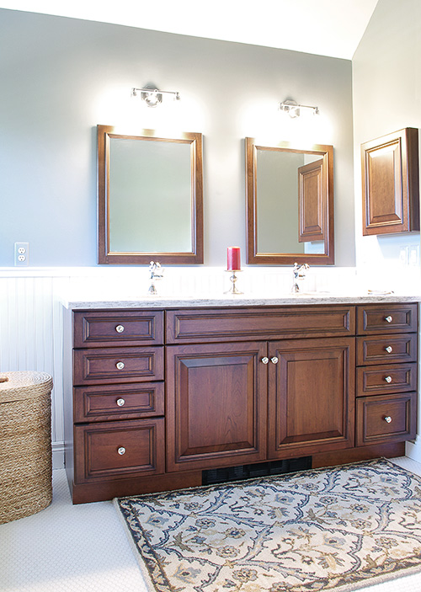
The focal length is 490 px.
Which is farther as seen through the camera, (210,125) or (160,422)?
(210,125)

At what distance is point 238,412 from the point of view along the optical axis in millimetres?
2201

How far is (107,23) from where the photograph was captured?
2.62m

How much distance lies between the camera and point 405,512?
1937 millimetres

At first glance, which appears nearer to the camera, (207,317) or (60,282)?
(207,317)

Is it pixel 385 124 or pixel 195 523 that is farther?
pixel 385 124

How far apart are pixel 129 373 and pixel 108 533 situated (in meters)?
0.60

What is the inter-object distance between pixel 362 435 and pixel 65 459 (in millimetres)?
1464

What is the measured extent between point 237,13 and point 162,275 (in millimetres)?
1532

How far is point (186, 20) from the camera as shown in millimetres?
2705

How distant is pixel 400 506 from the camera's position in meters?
1.99

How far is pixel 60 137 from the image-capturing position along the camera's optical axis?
256cm

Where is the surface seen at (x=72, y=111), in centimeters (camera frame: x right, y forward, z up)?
(-72, 258, 97)

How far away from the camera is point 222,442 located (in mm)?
2178

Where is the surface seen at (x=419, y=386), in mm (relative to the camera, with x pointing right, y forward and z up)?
(1090, 2561, -474)

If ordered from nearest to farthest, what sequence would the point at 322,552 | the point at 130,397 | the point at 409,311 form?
1. the point at 322,552
2. the point at 130,397
3. the point at 409,311

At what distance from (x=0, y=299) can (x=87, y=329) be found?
29.8 inches

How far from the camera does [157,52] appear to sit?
8.87ft

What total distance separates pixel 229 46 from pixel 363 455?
2365 millimetres

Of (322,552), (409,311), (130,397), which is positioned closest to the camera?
(322,552)

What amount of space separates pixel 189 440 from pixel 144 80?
1909mm

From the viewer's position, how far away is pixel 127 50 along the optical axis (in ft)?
8.71

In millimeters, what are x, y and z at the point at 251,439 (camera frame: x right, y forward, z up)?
(185, 2225, -648)
